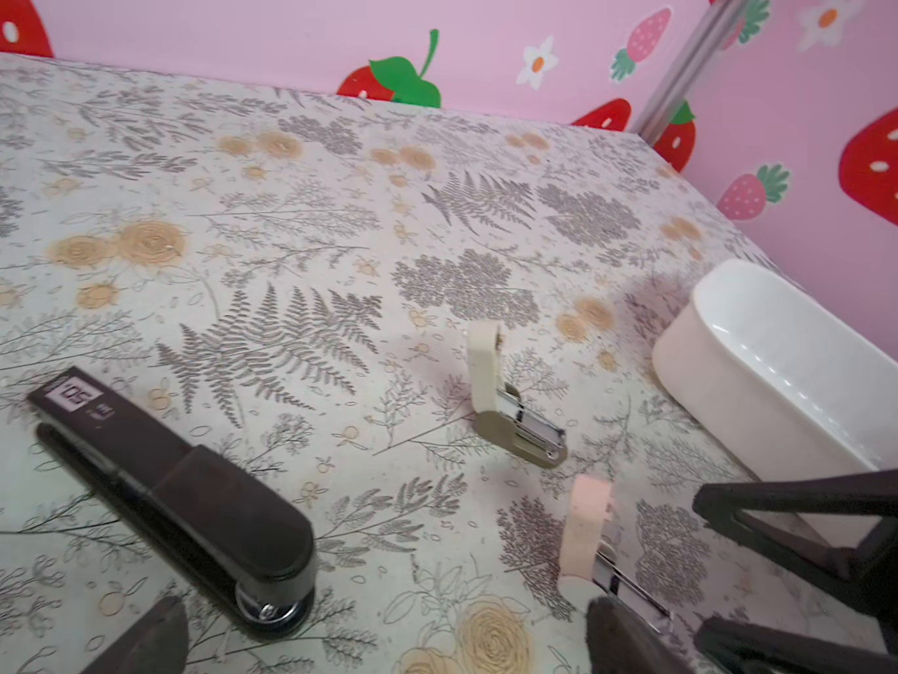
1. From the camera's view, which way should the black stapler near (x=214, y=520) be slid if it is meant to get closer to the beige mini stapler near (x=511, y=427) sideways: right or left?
right
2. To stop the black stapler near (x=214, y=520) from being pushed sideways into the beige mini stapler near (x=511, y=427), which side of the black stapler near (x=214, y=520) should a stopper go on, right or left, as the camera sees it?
right
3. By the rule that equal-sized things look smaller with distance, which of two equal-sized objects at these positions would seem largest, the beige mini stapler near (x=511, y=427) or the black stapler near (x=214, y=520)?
the black stapler
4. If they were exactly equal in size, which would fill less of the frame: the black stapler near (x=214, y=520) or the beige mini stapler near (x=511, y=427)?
the beige mini stapler
